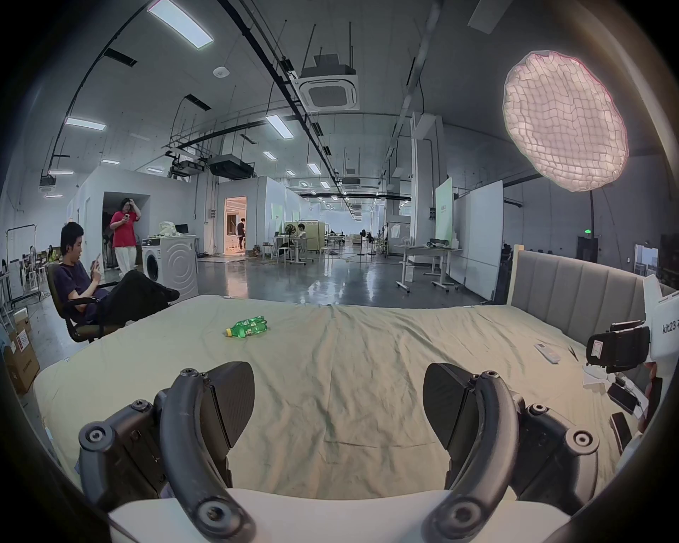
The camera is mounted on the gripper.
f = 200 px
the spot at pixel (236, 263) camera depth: 5.39 m
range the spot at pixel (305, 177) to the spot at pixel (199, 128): 4.46 m
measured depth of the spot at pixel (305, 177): 7.38 m
